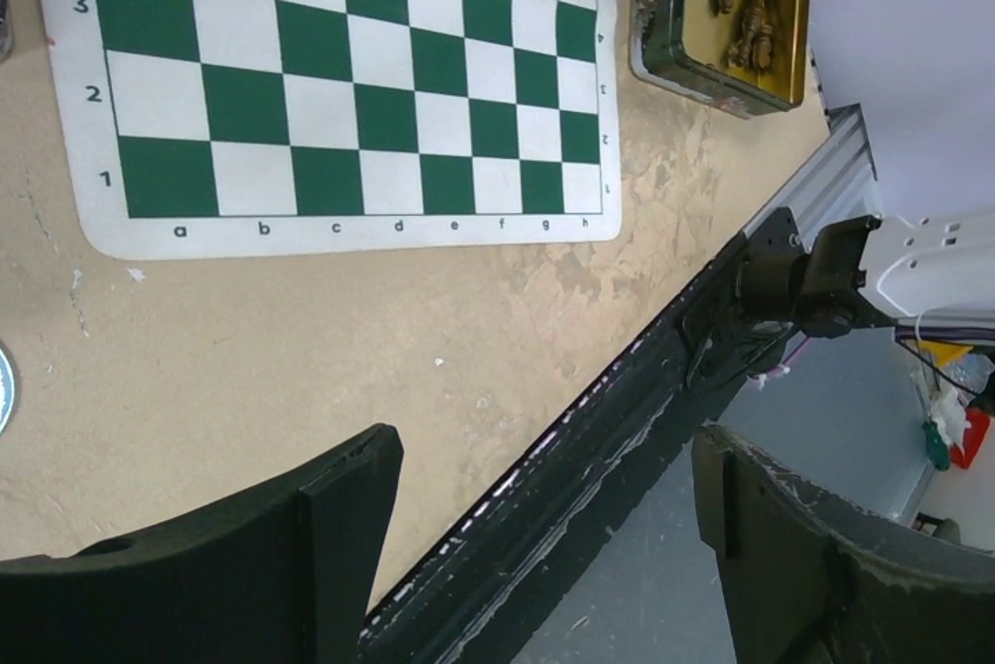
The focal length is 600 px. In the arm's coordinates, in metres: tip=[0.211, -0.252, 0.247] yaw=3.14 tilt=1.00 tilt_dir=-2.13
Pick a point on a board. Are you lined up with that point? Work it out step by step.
Board: pixel (289, 125)
Going straight down, the gripper lands at: (299, 371)
Offset right in the image: about -0.006 m
Offset up in the image: about 0.133 m
Image right, in the arm's axes = (cos(yaw), sin(yaw)) = (cos(3.14), sin(3.14)) = (-1.000, 0.002)
Image up, in the arm's axes = (-sin(yaw), cos(yaw)) = (-0.002, -1.000)
Move = offset right * image right + offset up * image up = -0.006 * (-1.000, 0.002) + 0.133 * (-0.002, -1.000) = (0.006, -0.133) m
New position = tip + move = (0.211, -0.252) + (0.006, -0.133) = (0.217, -0.385) m
Distance to move = sqrt(0.006^2 + (-0.133)^2) = 0.133 m
Lined up (within 0.02 m)? 0.133 >= 0.02, so no
